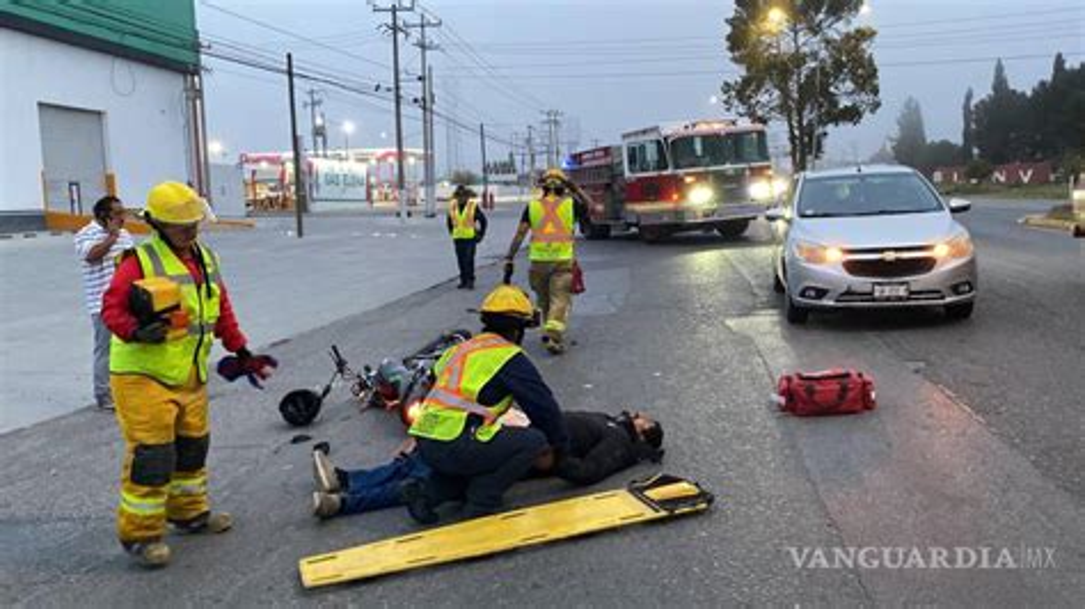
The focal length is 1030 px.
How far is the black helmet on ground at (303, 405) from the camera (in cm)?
742.6
